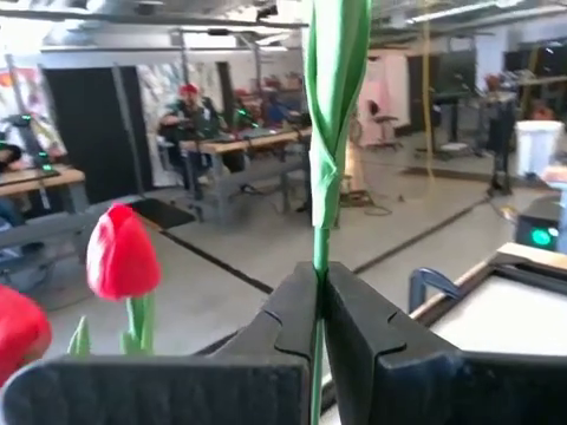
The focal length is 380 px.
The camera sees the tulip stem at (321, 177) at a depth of 91 millimetres.
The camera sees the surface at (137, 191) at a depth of 4872 millimetres.
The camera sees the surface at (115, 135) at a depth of 4595 millimetres.
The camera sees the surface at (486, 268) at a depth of 742 millimetres.
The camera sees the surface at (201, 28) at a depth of 4994 millimetres.
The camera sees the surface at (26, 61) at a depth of 4130 millimetres.
